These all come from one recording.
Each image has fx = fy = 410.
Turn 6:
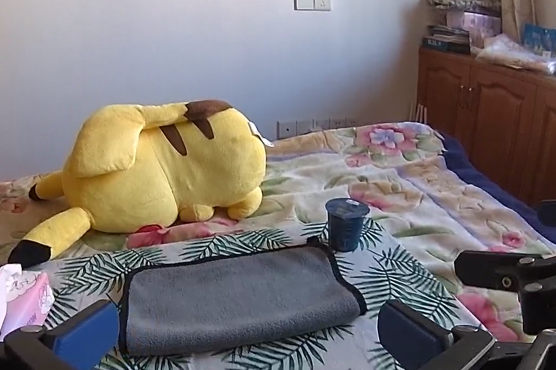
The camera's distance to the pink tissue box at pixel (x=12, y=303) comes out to 16.3 in.
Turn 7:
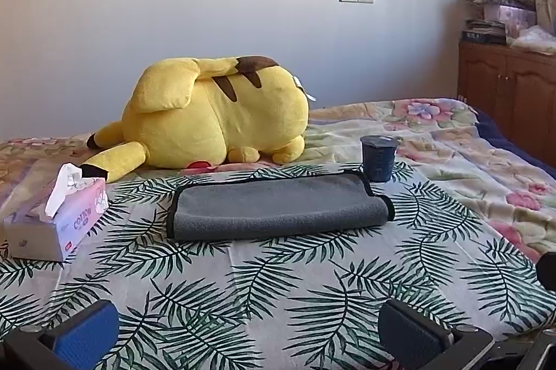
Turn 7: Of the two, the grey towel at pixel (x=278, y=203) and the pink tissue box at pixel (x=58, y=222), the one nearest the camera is the pink tissue box.
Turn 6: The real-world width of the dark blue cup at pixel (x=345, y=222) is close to 2.3 in.
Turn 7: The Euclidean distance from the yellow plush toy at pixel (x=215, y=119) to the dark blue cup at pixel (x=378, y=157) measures 12.8 in.
